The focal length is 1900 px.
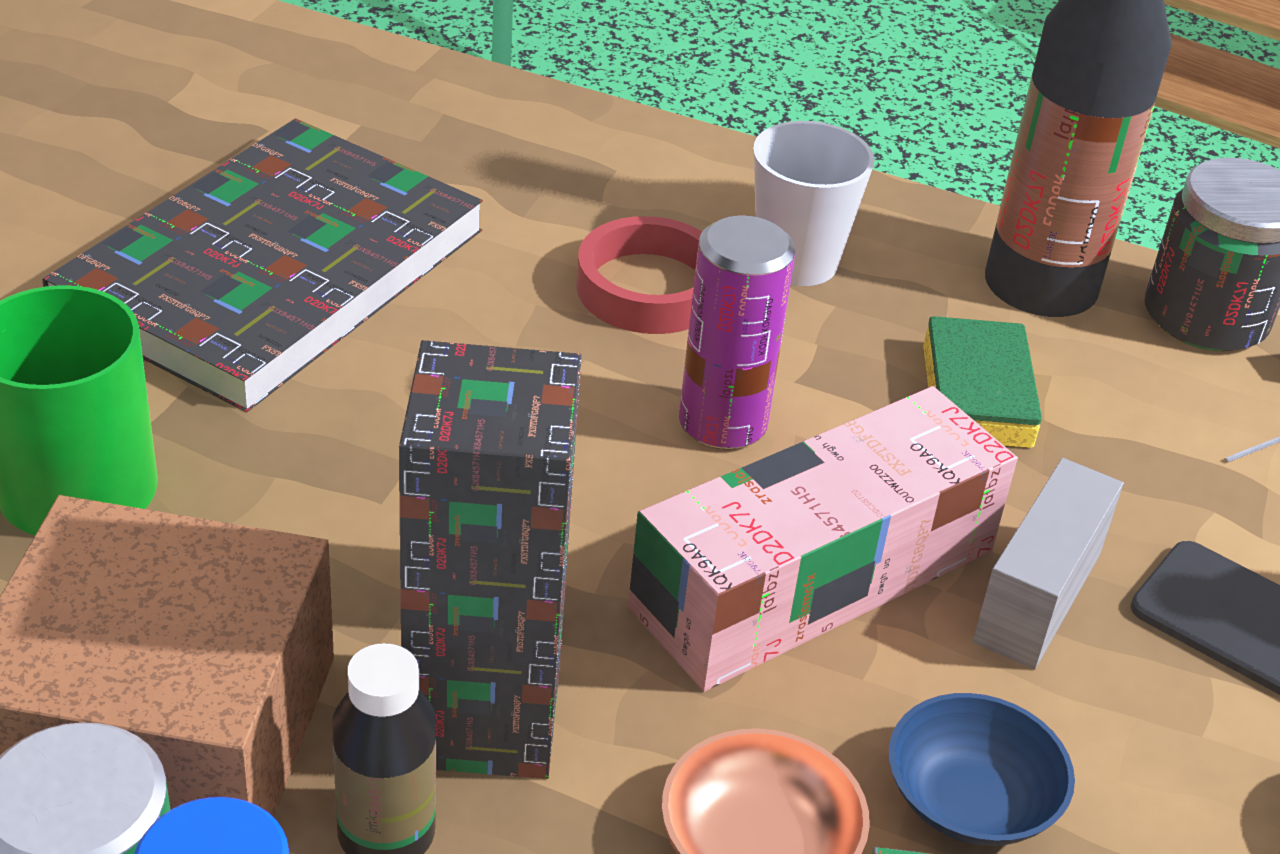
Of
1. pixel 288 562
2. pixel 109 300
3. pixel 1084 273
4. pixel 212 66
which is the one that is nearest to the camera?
pixel 288 562

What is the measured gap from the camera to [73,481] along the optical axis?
0.98 m

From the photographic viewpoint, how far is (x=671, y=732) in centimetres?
94.2

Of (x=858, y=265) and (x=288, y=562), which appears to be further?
(x=858, y=265)

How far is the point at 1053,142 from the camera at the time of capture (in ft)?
3.78

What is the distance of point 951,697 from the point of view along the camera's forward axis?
3.073 ft

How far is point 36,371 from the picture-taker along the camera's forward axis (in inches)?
40.60

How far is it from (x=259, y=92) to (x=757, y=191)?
15.43 inches

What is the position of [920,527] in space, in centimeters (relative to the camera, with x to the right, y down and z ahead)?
(14.7, 5.3, 99.4)

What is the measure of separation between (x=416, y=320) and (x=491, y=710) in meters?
0.36

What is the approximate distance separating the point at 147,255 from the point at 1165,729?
658 mm

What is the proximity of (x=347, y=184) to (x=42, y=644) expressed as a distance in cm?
47.7

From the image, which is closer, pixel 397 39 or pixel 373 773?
pixel 373 773

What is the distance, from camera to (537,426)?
792 millimetres

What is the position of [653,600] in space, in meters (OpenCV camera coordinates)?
(0.007, 0.089, 0.976)

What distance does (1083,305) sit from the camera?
1230mm

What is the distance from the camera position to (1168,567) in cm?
104.7
